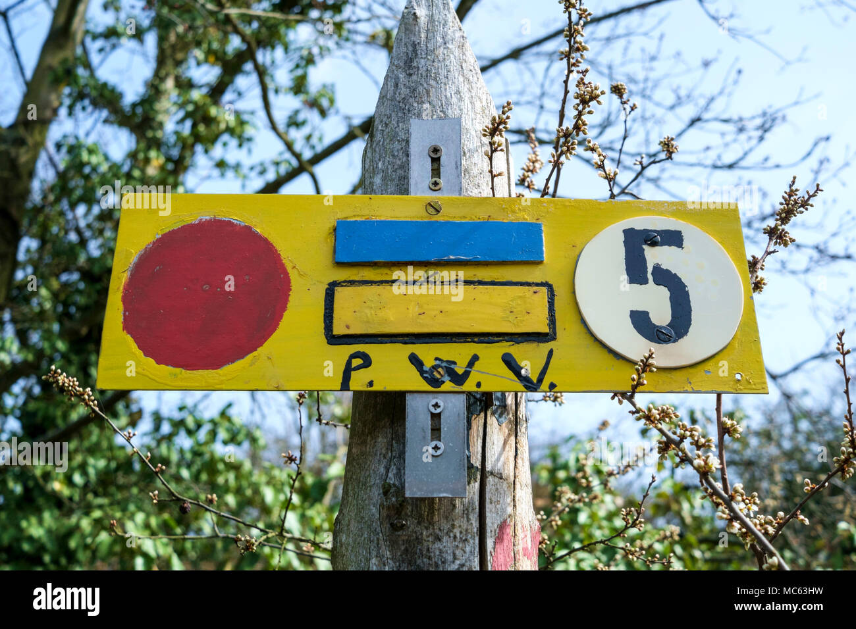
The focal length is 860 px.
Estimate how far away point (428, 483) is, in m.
0.504
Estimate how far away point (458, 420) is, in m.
0.514
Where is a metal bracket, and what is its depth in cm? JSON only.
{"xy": [432, 408], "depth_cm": 51.4}
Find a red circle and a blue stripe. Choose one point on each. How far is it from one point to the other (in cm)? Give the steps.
Red circle: at (205, 295), depth ≈ 53.7 cm
Blue stripe: at (438, 242), depth ≈ 53.4 cm
Difference across the image ≈ 14.9 cm
Depth difference = 53.7 - 53.4 = 0.3 cm
Distance = sqrt(difference across the image^2 + depth difference^2) = sqrt(14.9^2 + 0.3^2) = 14.9 cm
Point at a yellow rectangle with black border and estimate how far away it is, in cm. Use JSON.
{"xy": [439, 312], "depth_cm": 52.2}
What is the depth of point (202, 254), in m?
0.544
